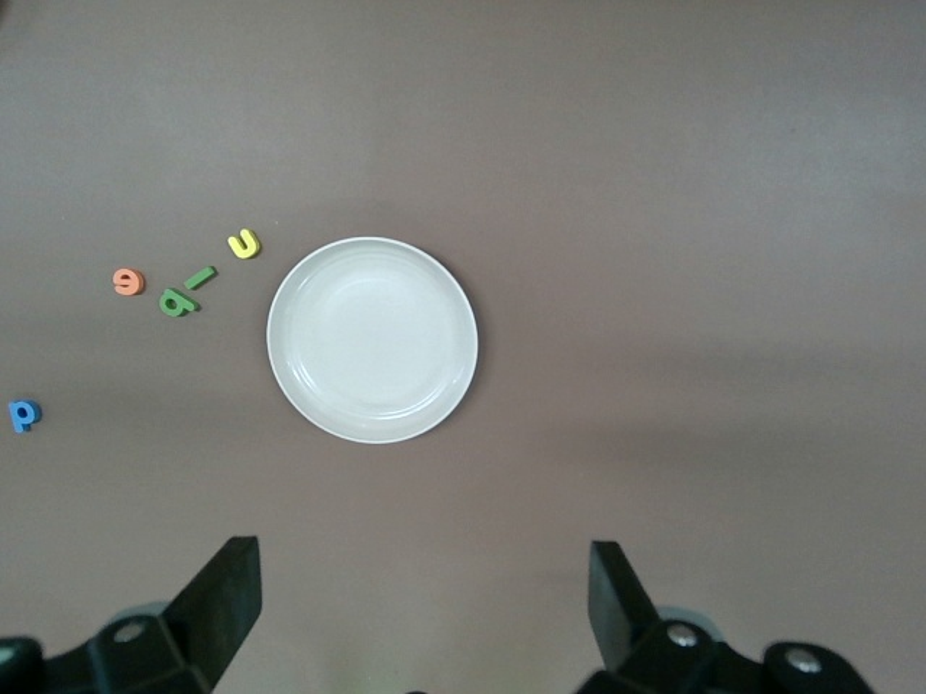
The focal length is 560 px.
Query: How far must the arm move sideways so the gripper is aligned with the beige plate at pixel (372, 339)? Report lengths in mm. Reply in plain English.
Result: Laterally, the beige plate at pixel (372, 339) lies away from the gripper tips by 77 mm to the left.
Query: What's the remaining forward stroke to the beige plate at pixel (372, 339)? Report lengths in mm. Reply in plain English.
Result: The forward distance from the fingertips along the tool axis to the beige plate at pixel (372, 339) is 387 mm.
